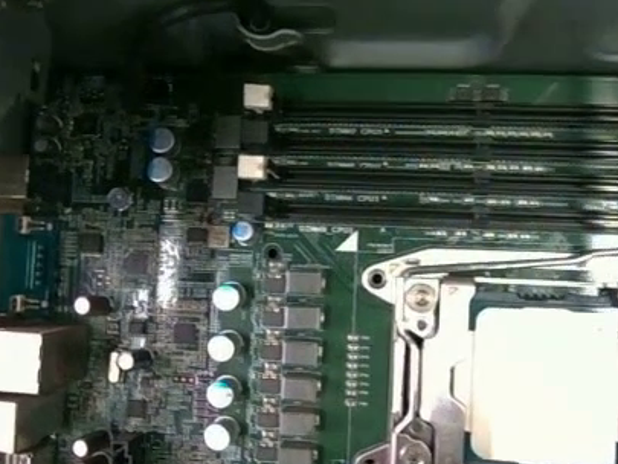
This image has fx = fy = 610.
Does the point at <287, 12> or the point at <69, 237> sit farther from the camera?
point at <69, 237>
How far from the camera would you say the point at <206, 299> is? (Unit: cm) Number only.
18.0
Range to the point at <148, 228>? (Unit: cm) Number only.
18.2
Let me know the depth of the point at <196, 28>. (Unit: cm) Number only.
16.4
How far apart are the point at <196, 28> and the point at <69, 237> in real space, point to point? (Unit: cm) Number only.
7.4
Length of the straight line joining the point at <246, 403> and the point at <148, 228>? (Unit: cm) Number only.
6.0
is the point at <424, 444> closer than 40 centimeters to the camera
Yes or no?
Yes.
